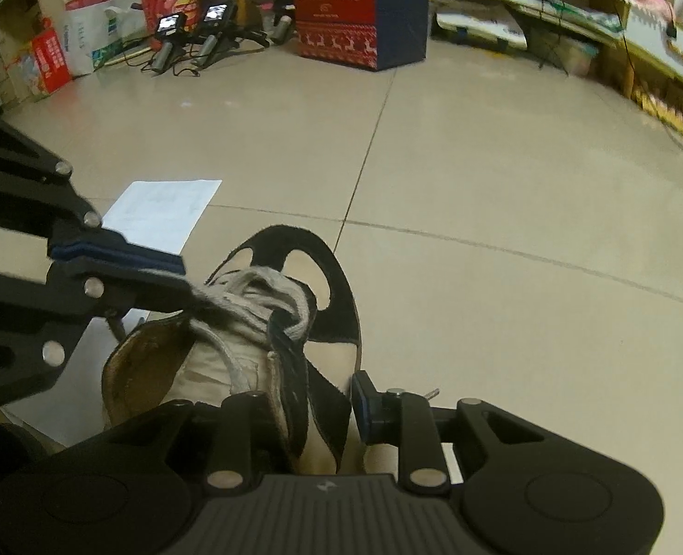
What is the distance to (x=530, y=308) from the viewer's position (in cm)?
23.9

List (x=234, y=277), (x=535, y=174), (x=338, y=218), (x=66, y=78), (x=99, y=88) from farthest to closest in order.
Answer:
(x=66, y=78) → (x=99, y=88) → (x=535, y=174) → (x=338, y=218) → (x=234, y=277)

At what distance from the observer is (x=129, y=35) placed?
109.6 cm

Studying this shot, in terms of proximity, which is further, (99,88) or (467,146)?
(99,88)

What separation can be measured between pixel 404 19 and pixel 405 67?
0.108 meters

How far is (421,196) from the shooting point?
0.319 meters

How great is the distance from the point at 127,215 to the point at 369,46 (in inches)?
20.19

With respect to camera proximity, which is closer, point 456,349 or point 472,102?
point 456,349

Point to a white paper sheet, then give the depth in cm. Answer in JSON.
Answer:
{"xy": [163, 208], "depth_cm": 31.7}

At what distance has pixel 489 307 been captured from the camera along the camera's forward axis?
0.239 meters

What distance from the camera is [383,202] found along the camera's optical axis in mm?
313

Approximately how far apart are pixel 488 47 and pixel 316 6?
56.9cm

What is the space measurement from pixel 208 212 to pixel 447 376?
25.4 centimetres

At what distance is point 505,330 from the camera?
0.227 metres

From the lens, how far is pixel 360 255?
271mm

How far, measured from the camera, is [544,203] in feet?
1.057

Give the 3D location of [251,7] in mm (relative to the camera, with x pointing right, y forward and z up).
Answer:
(-286, 867, 920)

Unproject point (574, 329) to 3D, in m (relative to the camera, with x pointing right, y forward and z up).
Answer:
(0.186, 0.225, -0.038)
